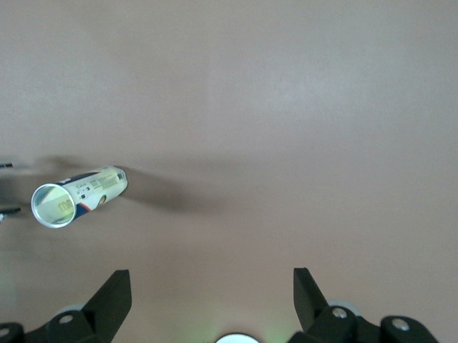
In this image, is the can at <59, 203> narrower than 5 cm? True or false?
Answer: false
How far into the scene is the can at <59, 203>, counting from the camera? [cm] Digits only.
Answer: 50.5
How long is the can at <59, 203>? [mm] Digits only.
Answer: 205
